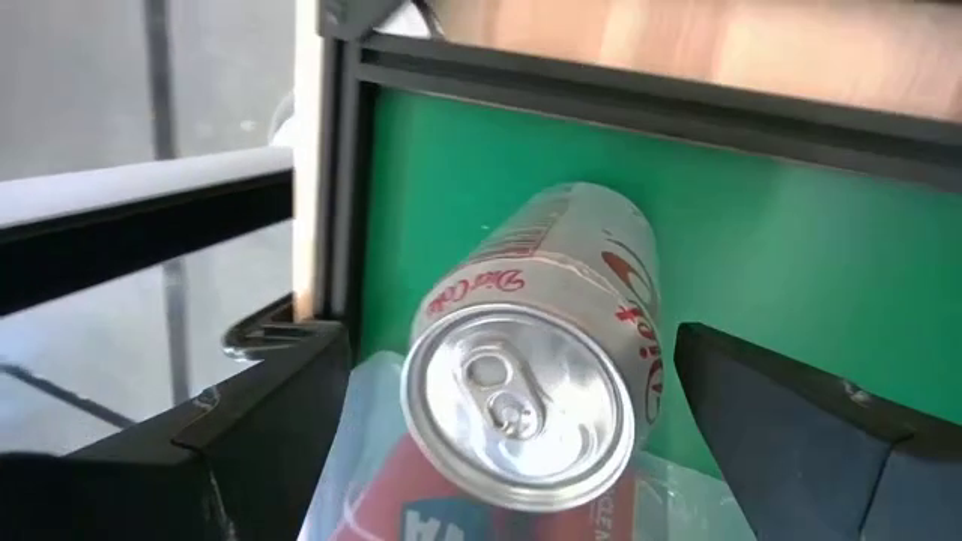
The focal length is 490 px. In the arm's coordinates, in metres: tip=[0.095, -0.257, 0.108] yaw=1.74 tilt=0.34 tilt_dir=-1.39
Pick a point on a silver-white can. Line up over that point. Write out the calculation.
Silver-white can: pixel (543, 382)
Spot straight below the gripper: (525, 352)
Gap right in the picture ≈ 0.004 m
Gap up in the picture ≈ -0.005 m
Picture right, in the arm's axes = (cos(yaw), sin(yaw)) = (cos(1.74), sin(1.74)) = (-0.168, 0.986)
Picture up, in the arm's axes = (-sin(yaw), cos(yaw)) = (-0.986, -0.168)
Move = gap right × picture right + gap up × picture up = 0.004 × (-0.168, 0.986) + (-0.005) × (-0.986, -0.168) = (0.004, 0.005) m
New position = tip + move = (0.095, -0.257) + (0.004, 0.005) = (0.099, -0.252) m
Length of the move = √(0.004² + 0.005²) = 0.006 m
Lined up already (within 0.02 m)? 0.006 < 0.02, so yes
